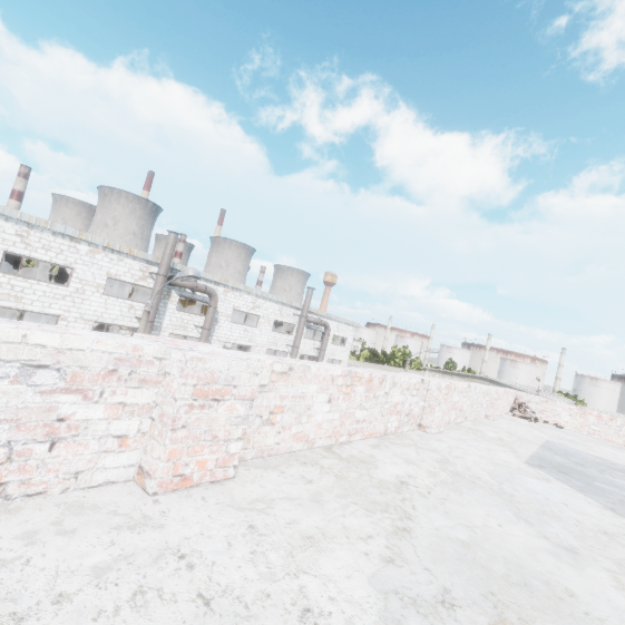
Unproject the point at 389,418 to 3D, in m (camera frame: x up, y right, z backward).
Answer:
(-1.41, 1.02, -4.73)

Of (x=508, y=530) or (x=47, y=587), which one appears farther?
(x=508, y=530)

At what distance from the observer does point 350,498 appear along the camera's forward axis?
261 cm

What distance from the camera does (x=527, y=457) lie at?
5.60 m

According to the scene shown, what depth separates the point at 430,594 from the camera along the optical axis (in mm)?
1768

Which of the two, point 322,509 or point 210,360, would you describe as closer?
point 210,360

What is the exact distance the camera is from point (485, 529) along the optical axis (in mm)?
2639

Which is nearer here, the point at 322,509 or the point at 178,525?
the point at 178,525

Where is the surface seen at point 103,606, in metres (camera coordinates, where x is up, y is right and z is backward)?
(-1.03, -0.73, -1.28)

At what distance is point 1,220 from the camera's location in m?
16.2

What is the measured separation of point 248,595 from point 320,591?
330mm

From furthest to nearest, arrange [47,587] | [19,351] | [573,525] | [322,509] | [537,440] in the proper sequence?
1. [537,440]
2. [573,525]
3. [322,509]
4. [19,351]
5. [47,587]

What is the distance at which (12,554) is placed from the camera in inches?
55.3

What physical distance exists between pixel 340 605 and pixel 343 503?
0.97 m

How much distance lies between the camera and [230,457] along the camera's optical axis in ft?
7.92

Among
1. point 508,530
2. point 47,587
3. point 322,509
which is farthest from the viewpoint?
point 508,530

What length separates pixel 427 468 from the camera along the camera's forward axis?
148 inches

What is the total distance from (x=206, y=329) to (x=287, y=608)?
23525 millimetres

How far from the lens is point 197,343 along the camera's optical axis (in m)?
2.76

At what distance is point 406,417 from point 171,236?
770 inches

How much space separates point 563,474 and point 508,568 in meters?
3.80

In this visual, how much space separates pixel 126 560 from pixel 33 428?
0.75 m

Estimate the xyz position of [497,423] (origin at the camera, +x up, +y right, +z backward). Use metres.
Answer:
(-2.73, 4.50, -8.66)
